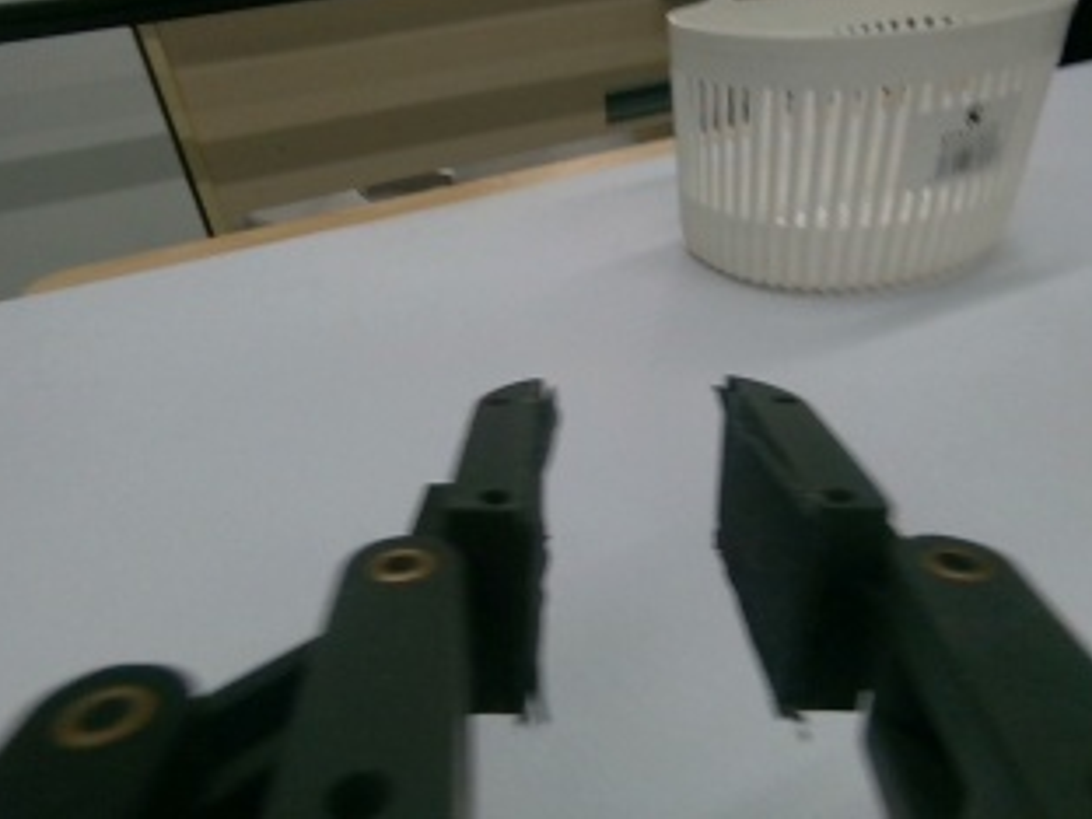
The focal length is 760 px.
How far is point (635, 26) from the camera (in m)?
1.466
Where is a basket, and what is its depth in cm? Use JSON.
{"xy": [862, 85], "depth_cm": 26.3}
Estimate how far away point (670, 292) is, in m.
0.330
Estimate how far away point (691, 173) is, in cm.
32.2
